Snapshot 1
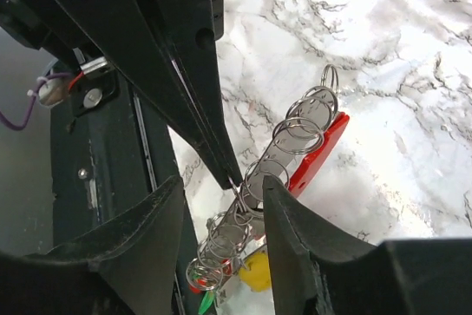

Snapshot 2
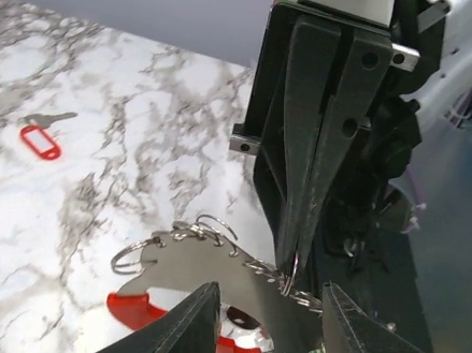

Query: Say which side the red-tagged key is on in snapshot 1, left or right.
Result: right
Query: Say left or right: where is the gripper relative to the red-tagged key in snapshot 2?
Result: right
